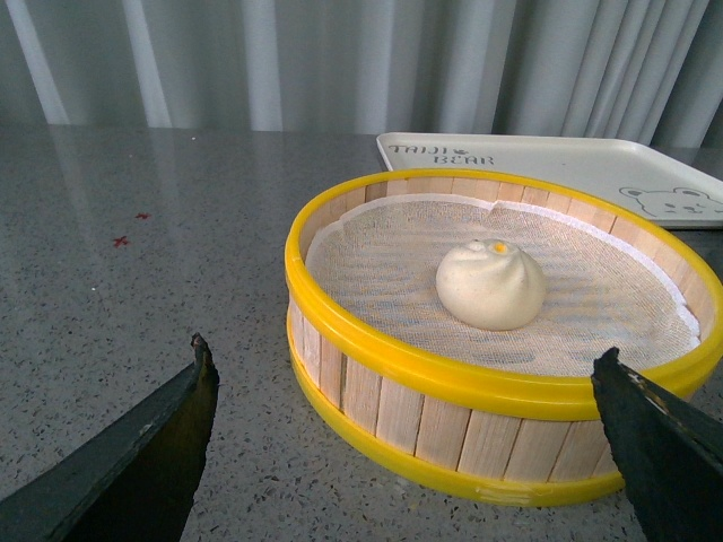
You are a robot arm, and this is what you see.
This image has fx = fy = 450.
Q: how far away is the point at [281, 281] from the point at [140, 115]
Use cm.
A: 48
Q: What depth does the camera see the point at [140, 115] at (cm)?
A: 64
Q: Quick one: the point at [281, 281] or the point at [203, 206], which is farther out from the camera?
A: point at [203, 206]
